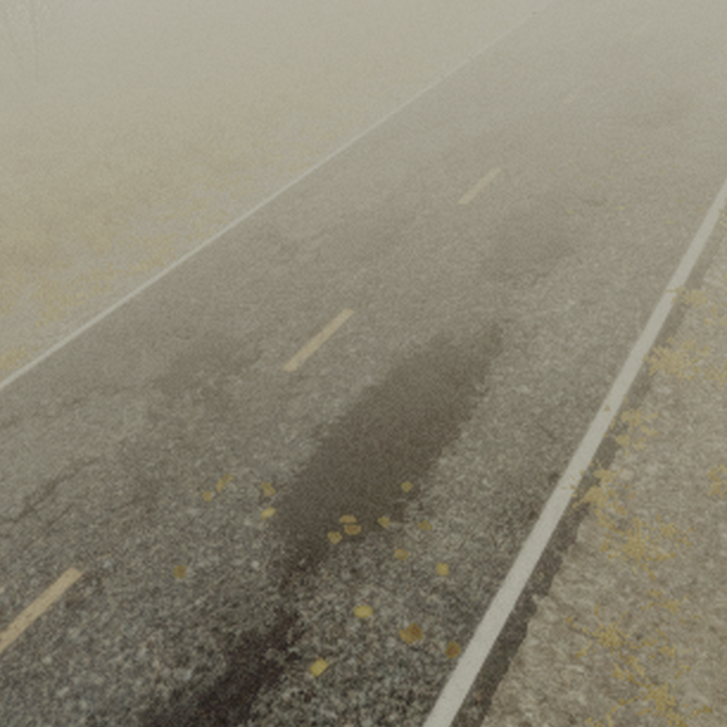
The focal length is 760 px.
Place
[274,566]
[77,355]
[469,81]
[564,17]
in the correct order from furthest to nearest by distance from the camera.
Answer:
[564,17] → [469,81] → [77,355] → [274,566]

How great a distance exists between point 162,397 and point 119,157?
9803 mm

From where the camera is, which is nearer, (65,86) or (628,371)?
(628,371)

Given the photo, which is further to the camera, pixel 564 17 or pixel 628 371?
pixel 564 17

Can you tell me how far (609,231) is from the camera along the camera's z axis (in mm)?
11713

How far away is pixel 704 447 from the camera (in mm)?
8108

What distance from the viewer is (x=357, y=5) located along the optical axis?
26743 millimetres

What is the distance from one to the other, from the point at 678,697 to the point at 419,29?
21.7 meters

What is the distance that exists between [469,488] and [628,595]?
5.68ft

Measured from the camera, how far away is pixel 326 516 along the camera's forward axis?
7.37 m

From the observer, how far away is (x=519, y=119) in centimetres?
1588

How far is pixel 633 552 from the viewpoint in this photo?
697 cm

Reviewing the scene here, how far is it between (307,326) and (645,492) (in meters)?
4.71

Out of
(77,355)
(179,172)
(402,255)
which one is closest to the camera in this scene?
(77,355)

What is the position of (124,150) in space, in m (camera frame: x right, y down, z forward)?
(-5.45, -4.77, 17.14)

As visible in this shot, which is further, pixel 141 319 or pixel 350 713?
pixel 141 319

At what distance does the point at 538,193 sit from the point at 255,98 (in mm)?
9523

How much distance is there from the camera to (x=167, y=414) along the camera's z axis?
29.3ft

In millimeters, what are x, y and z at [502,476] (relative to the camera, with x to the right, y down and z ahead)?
(1371, 1156, 7722)

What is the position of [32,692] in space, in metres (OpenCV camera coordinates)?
(-2.76, 2.74, 5.96)

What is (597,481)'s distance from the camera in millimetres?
7742

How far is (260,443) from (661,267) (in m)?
6.15

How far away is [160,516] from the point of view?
7513mm
